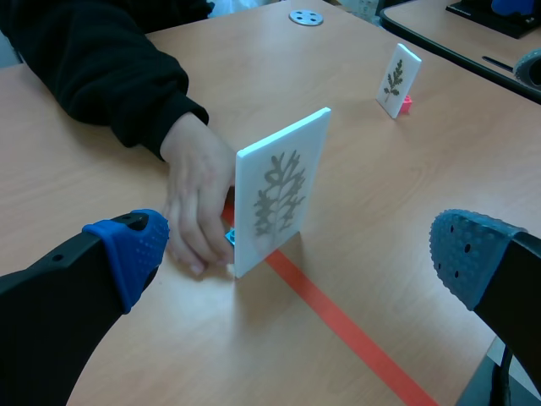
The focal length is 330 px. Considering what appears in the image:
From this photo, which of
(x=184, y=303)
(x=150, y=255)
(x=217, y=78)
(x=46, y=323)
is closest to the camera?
(x=46, y=323)

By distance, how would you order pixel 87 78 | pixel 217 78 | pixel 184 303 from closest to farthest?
pixel 184 303
pixel 87 78
pixel 217 78

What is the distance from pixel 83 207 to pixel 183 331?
16.8 cm

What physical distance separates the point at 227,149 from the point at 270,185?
0.392 ft

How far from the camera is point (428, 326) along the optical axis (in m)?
0.30

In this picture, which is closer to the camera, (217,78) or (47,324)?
(47,324)

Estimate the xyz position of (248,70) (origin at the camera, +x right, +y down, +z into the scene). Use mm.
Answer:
(-38, -213, 510)

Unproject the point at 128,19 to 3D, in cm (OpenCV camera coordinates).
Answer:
(-17.8, -23.4, 40.5)

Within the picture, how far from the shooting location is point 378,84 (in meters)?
0.53

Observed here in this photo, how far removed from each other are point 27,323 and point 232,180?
27.6cm

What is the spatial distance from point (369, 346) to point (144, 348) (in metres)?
0.19

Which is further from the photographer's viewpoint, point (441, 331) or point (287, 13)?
point (287, 13)

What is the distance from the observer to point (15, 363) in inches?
2.42

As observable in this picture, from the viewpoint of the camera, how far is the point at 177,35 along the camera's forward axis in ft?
1.81

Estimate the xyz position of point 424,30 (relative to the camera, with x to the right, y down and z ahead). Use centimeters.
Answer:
(32.3, -38.1, 70.2)

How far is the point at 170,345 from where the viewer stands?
267mm

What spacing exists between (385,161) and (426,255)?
13.6cm

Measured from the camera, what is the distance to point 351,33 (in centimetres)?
62.3

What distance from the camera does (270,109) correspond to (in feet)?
1.51

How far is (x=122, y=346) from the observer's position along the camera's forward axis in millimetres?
263

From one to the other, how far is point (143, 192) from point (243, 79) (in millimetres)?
242

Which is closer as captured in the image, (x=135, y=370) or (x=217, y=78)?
(x=135, y=370)

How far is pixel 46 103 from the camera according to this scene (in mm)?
421
